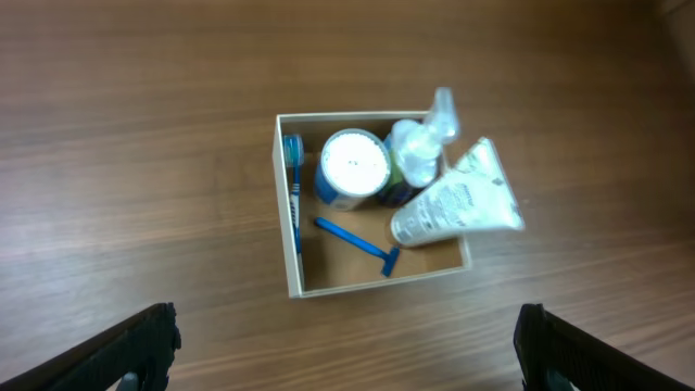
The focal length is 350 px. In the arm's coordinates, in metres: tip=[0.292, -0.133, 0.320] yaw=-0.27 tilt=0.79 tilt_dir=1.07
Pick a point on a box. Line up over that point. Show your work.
Box: at (333, 269)
Spot straight below the gripper: (280, 309)
Gap right in the picture ~ 0.061 m
Gap up in the picture ~ 0.048 m
Picture right, in the arm's axes = (cos(yaw), sin(yaw)) = (cos(-0.27), sin(-0.27)) = (0.964, -0.267)
Picture up, in the arm's axes = (-sin(yaw), cos(yaw)) = (0.267, 0.964)
Move = gap right * picture right + gap up * picture up = 0.061 * (0.964, -0.267) + 0.048 * (0.267, 0.964) = (0.072, 0.030) m
Goal = tip + move = (0.292, -0.133) + (0.072, 0.030) = (0.364, -0.103) m
Length of the move = sqrt(0.072**2 + 0.030**2) = 0.078 m
Lined up to begin with (within 0.02 m)? 0.078 >= 0.02, so no
